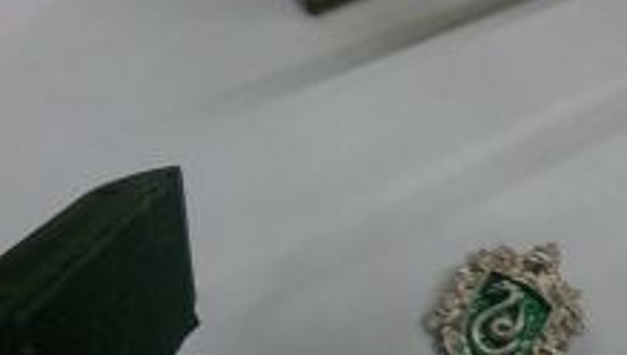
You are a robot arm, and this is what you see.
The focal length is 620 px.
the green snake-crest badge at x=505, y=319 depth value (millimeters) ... 147
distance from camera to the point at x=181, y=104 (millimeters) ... 222
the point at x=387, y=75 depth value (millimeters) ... 218
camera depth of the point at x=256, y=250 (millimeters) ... 184
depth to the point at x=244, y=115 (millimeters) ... 215
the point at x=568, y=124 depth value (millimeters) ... 194
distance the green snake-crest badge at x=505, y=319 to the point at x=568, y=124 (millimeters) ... 80
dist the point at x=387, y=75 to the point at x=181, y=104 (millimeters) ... 71
